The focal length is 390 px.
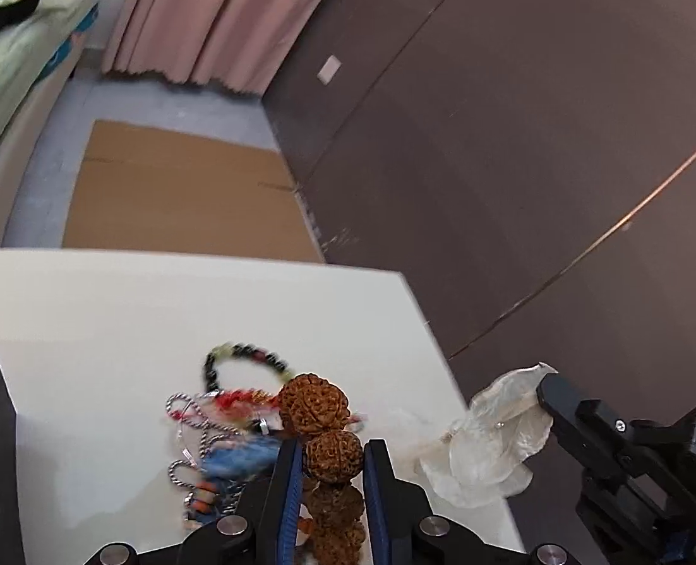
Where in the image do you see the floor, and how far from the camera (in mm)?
(41, 188), 729 mm

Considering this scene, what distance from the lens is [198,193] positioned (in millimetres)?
1015

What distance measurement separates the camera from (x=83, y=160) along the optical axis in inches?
33.96

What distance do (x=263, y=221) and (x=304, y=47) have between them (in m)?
0.841

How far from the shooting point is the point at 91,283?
0.672ft

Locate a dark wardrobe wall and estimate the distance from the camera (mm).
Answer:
(548, 133), 624 mm

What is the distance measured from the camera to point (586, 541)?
45.9 cm

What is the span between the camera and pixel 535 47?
63.9 cm

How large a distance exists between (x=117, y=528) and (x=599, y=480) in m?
0.231

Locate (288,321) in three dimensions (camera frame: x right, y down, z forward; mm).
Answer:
(-43, 27, 275)

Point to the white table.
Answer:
[86,315]

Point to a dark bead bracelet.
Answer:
[247, 353]

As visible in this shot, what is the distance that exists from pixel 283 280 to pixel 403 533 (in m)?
0.242

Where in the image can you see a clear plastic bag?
(491, 435)

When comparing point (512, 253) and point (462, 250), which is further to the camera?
point (462, 250)

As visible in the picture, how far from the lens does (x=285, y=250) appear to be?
104.9 centimetres

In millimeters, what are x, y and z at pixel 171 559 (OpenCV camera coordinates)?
(-38, 57, 61)

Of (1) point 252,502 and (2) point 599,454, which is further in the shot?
(2) point 599,454

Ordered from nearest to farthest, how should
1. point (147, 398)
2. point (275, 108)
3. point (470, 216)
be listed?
point (147, 398) < point (470, 216) < point (275, 108)

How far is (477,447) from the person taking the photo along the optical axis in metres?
0.160

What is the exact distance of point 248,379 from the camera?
0.746 ft

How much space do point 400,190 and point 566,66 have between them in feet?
1.614
